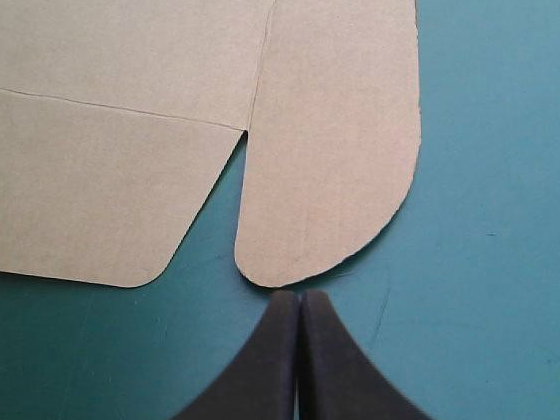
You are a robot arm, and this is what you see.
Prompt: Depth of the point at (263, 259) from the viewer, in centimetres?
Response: 25.0

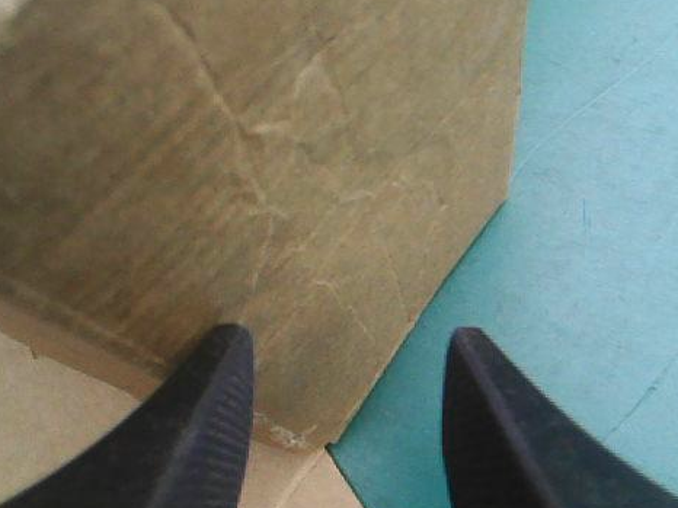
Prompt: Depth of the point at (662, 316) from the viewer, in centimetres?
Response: 22.2

